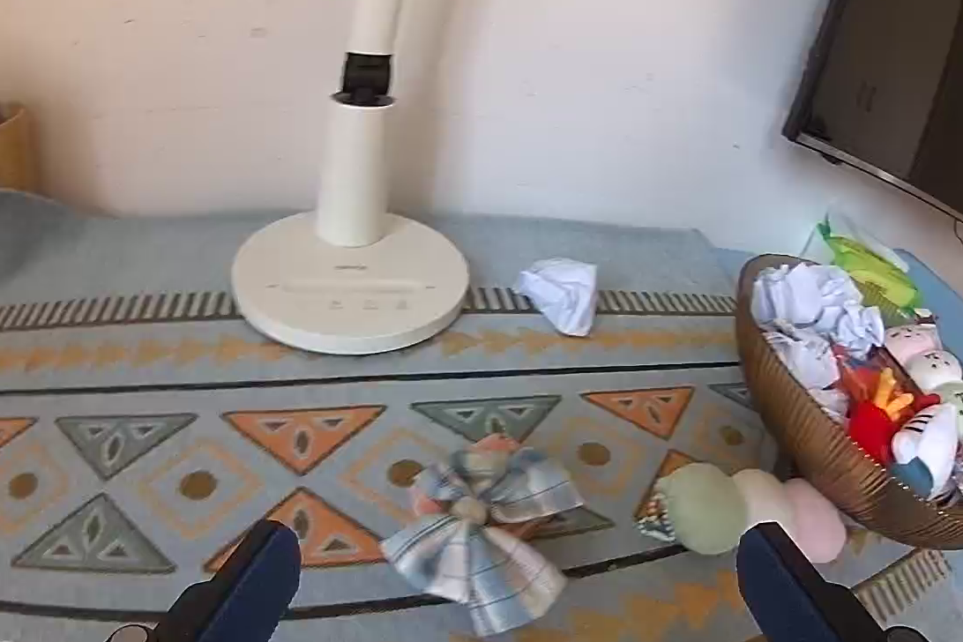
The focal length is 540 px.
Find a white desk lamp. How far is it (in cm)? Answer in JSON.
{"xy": [350, 277], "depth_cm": 32.8}
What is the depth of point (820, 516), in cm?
24.7
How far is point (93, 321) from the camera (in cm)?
26.5
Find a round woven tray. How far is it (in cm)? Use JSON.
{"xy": [830, 460], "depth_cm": 23.3}
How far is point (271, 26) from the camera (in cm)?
29.7
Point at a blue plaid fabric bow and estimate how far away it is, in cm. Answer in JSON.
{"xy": [458, 556], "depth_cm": 19.4}
